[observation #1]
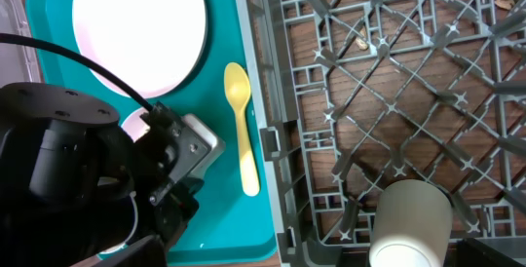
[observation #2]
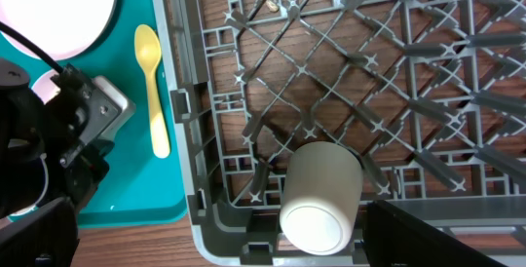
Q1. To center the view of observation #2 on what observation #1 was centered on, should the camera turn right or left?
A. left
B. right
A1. A

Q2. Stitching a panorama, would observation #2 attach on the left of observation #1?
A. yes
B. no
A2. B

